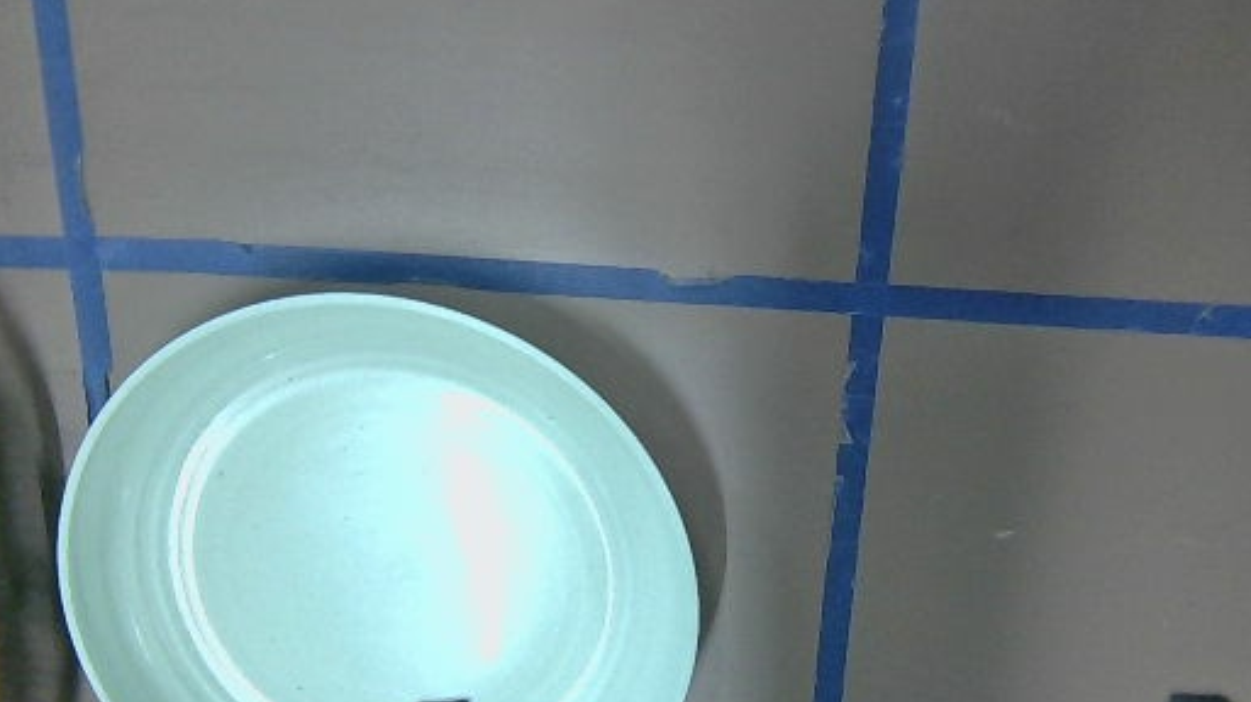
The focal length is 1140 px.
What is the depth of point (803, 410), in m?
0.352
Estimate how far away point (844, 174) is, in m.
0.329
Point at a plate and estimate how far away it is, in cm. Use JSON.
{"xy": [349, 510], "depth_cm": 36.1}
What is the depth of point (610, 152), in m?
0.329
